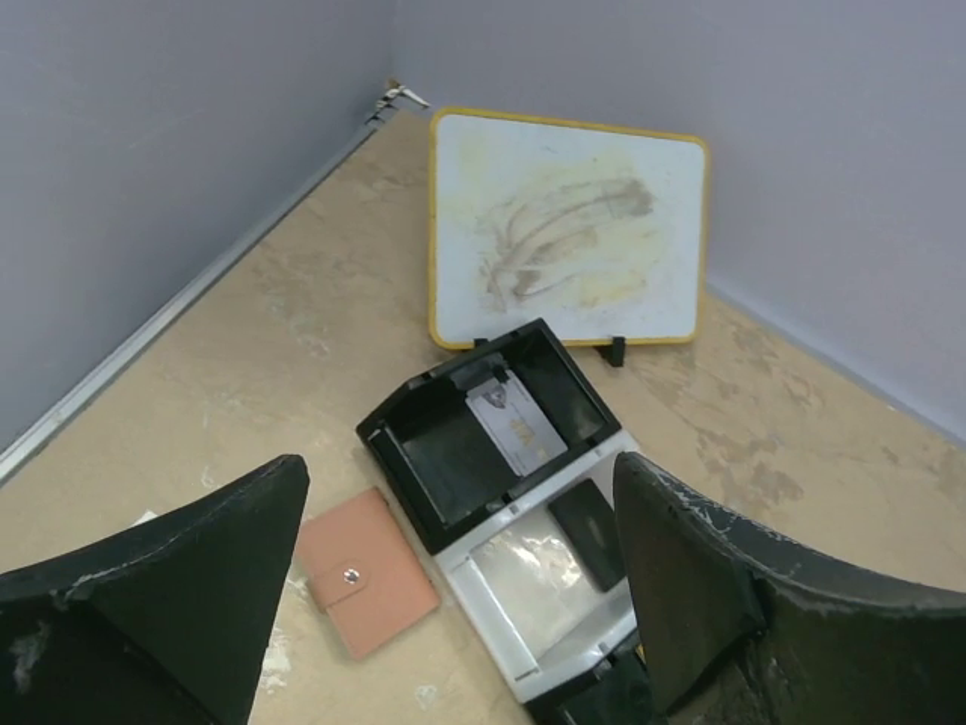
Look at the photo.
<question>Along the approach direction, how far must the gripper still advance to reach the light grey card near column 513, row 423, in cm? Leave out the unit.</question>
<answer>24.9</answer>
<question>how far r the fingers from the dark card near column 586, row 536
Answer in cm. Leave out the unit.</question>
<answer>39.1</answer>
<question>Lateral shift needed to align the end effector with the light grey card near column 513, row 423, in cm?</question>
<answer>right by 3.2</answer>
